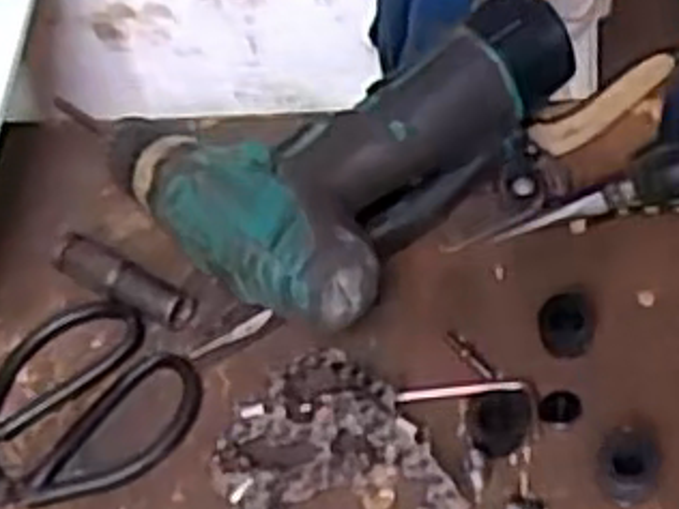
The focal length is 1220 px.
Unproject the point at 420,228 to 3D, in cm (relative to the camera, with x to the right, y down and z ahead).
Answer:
(4.0, -1.2, 60.3)

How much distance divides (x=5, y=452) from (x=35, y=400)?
28mm

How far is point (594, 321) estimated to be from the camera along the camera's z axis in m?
0.56

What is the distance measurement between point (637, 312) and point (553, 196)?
0.08m

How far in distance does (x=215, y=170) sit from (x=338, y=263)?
0.09 metres

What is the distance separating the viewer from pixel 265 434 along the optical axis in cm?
54.9

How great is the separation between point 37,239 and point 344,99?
0.619 ft

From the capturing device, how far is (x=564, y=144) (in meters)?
0.62

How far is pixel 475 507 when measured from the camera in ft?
1.71

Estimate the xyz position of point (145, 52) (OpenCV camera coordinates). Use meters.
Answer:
(-0.108, -0.113, 0.725)

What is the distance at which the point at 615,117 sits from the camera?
24.51 inches

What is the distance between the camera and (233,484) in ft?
1.78

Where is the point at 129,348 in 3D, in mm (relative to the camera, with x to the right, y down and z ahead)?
(-100, 47, 605)

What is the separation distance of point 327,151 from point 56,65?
241mm

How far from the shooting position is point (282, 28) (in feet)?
2.26

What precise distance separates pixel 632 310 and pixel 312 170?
0.16 m

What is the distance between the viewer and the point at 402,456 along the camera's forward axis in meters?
0.53

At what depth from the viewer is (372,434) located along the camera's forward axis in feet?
1.76
